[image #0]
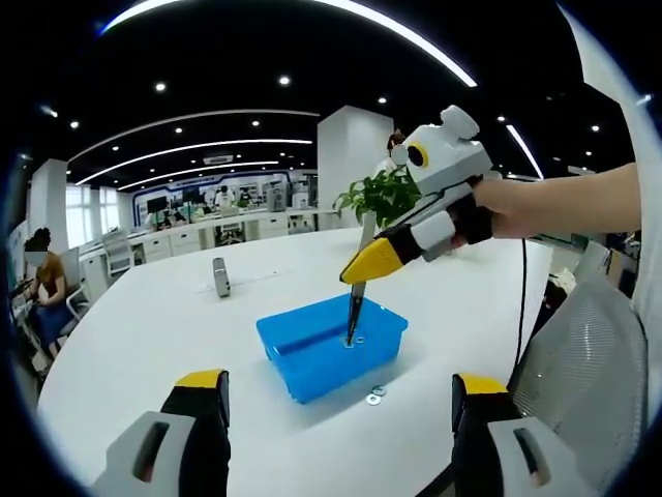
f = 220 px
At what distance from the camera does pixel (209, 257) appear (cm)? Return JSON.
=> {"answer_cm": 79.1}
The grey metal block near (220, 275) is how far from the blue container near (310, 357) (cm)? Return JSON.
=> {"answer_cm": 29.8}
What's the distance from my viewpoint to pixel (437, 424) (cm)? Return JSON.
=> {"answer_cm": 16.6}
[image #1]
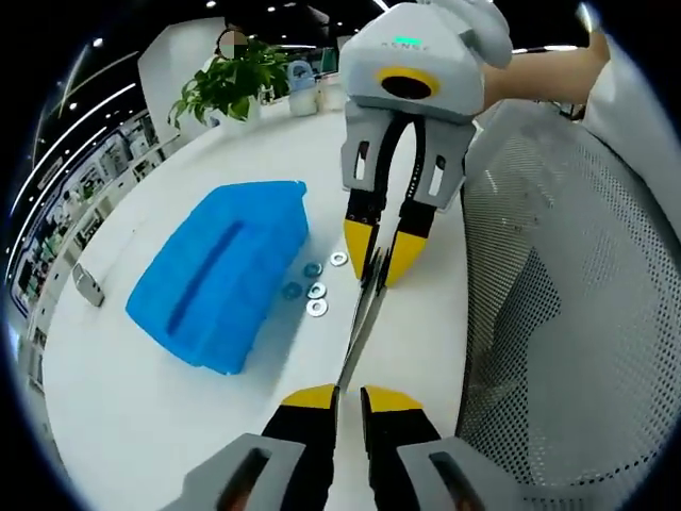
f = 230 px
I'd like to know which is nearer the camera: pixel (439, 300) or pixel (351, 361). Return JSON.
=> {"answer": "pixel (351, 361)"}
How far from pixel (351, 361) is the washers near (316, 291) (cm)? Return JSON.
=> {"answer_cm": 6.3}
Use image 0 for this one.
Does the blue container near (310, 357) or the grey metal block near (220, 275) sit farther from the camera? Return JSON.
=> {"answer": "grey metal block"}
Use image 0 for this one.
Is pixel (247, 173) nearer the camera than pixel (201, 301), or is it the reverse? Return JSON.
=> {"answer": "pixel (201, 301)"}
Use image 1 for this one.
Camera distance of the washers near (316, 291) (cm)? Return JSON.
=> {"answer_cm": 17.6}
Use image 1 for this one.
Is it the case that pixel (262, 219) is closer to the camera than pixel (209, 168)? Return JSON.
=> {"answer": true}
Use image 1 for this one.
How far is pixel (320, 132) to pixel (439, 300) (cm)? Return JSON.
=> {"answer_cm": 45.9}
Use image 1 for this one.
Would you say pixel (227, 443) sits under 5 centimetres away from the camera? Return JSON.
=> {"answer": false}
